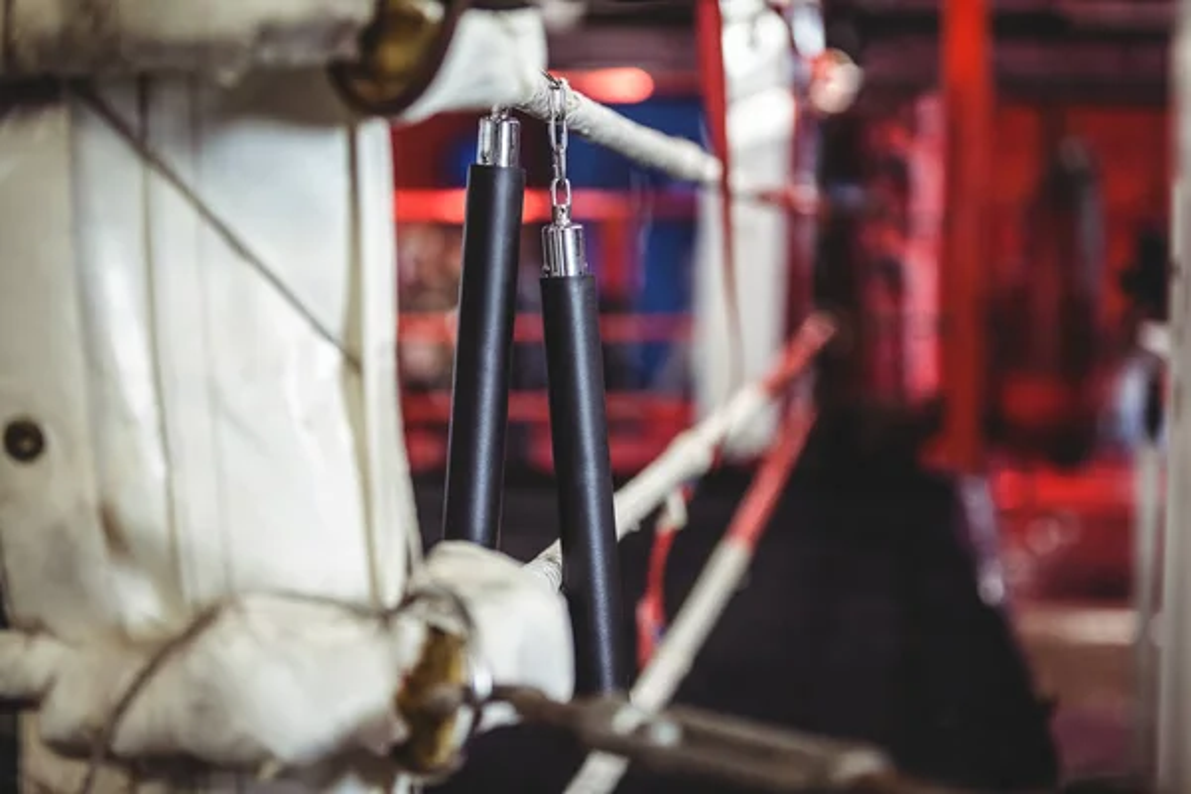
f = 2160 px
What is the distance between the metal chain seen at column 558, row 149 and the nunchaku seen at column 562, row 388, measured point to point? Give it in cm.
14.8 centimetres
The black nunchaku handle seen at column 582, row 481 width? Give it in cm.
3.0 centimetres
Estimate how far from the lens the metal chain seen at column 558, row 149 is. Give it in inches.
51.2 inches
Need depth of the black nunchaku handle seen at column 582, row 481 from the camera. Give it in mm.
1266 millimetres
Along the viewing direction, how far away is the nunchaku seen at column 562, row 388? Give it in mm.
1263 millimetres
